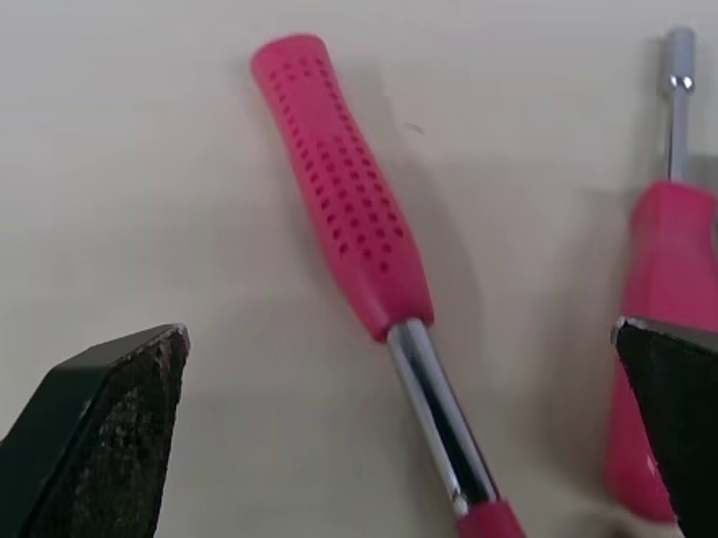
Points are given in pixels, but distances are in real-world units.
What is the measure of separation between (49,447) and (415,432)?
0.085 metres

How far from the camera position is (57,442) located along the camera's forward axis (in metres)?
0.063

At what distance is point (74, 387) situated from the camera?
0.231 feet

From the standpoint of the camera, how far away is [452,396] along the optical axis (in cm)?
13.5

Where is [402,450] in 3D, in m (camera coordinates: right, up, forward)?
(0.009, -0.037, 0.131)

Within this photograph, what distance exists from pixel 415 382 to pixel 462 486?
2.3cm

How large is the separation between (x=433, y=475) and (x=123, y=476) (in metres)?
0.072

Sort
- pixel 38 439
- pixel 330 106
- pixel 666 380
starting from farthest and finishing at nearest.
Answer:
pixel 330 106
pixel 666 380
pixel 38 439

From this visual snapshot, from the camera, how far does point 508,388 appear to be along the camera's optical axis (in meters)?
0.141

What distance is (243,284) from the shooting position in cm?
15.2

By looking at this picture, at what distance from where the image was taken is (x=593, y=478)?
129 mm

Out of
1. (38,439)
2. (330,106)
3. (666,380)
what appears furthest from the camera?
(330,106)

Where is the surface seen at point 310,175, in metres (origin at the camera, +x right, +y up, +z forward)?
(-0.012, 0.024, 0.165)

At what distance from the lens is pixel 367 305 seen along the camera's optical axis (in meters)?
0.145

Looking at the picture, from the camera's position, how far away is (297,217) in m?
0.165

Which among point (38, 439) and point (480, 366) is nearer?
point (38, 439)

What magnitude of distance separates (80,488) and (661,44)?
22.5cm

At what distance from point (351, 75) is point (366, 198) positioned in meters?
0.059

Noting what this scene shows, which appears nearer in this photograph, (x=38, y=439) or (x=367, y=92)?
(x=38, y=439)

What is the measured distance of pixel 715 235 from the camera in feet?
0.539

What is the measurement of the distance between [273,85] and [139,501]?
13.3cm

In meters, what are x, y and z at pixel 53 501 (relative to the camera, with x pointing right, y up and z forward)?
(-0.028, -0.022, 0.058)

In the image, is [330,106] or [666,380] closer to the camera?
[666,380]
